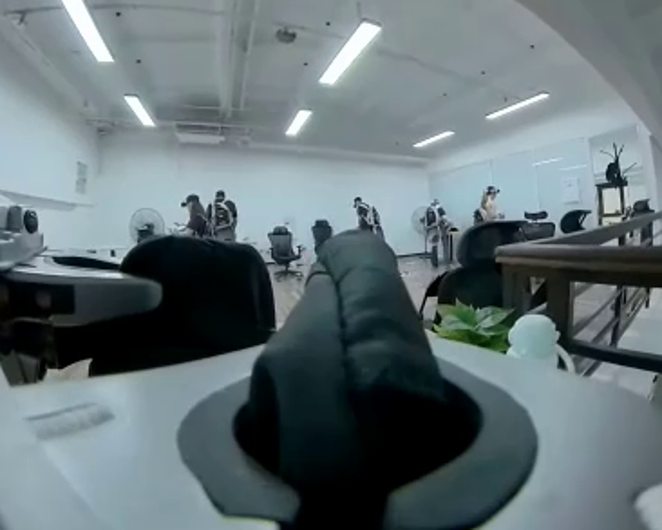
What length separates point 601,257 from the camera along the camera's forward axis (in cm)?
43.7

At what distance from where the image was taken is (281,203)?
5884 mm

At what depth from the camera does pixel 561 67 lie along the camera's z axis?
2.978m

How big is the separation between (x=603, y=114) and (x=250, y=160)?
6983mm

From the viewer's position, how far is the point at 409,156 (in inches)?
245.79

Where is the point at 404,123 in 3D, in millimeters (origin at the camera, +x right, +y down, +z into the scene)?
(1803, -3454, 5972)

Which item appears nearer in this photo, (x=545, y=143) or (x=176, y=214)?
(x=545, y=143)

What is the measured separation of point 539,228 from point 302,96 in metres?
4.822

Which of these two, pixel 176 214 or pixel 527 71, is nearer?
pixel 527 71

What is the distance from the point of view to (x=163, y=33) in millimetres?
2392

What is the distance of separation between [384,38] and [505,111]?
2493mm

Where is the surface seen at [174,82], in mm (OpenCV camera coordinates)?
(-2721, -2849, 3598)

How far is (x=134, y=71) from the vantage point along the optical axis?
3.094 m

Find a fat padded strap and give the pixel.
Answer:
(346,393)

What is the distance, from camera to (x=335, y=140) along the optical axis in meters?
5.728

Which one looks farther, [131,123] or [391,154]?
[391,154]

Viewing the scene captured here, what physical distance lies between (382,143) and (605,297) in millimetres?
5852

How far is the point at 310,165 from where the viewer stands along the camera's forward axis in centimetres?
582.5
